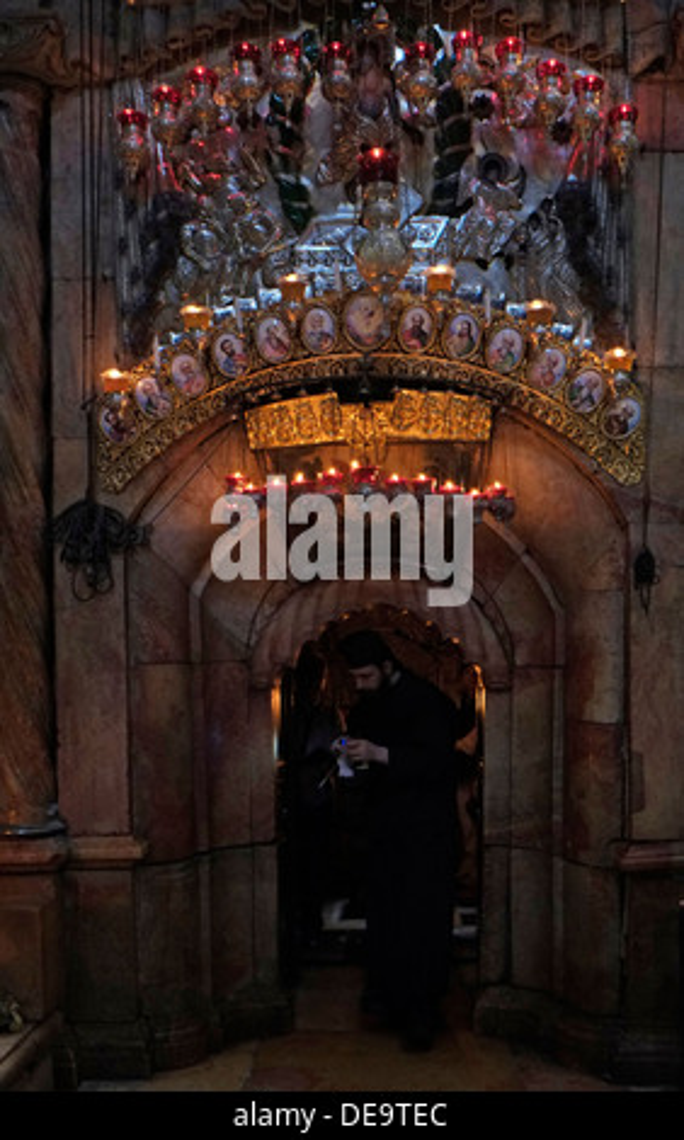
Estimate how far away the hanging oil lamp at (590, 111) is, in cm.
665.2
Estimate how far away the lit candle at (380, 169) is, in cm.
634.8
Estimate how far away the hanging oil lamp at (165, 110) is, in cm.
679.7
